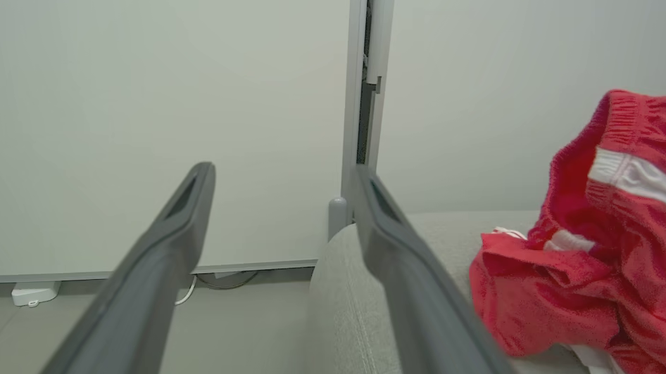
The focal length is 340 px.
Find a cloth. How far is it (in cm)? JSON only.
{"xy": [615, 282], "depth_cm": 20.5}
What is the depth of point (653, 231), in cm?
18.3
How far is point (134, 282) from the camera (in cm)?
6.7
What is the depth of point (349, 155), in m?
0.717
